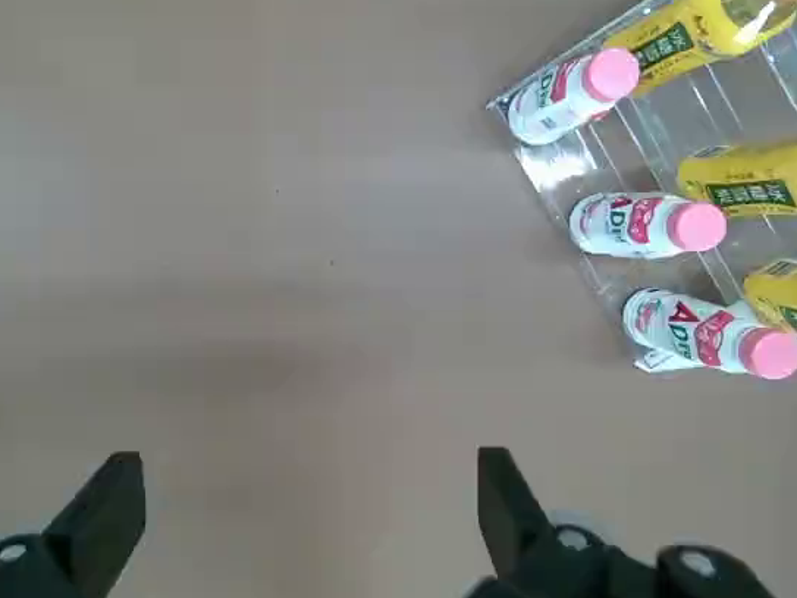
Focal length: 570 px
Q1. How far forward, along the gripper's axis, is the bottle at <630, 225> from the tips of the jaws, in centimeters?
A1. 35.7 centimeters

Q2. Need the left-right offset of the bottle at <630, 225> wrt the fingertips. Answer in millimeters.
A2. Right by 260 millimeters

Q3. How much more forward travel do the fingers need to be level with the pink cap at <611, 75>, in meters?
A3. 0.303 meters

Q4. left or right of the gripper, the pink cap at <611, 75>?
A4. Right

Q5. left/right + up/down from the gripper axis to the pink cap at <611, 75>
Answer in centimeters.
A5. Right by 21.2 centimeters / up by 15.9 centimeters

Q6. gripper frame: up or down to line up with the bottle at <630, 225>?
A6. Up

